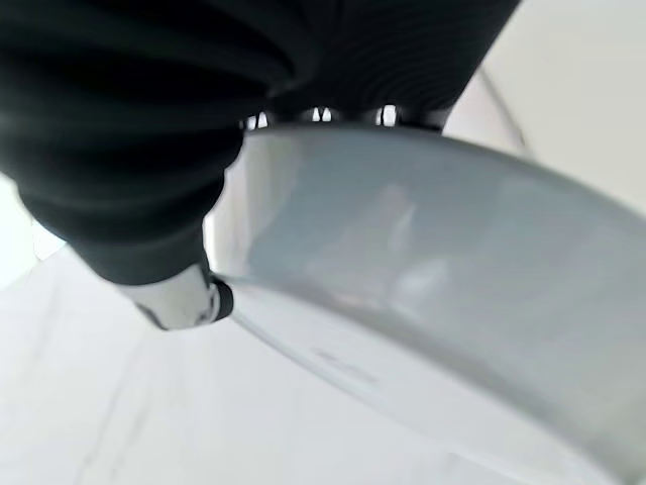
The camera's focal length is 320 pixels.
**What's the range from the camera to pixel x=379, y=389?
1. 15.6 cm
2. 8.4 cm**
1. 15.6 cm

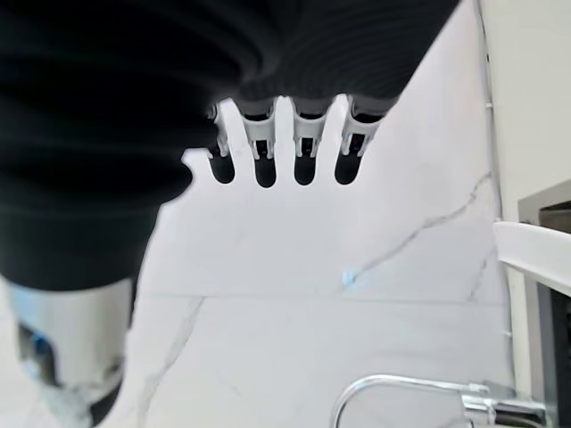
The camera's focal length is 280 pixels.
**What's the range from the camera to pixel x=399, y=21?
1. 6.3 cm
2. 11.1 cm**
1. 6.3 cm

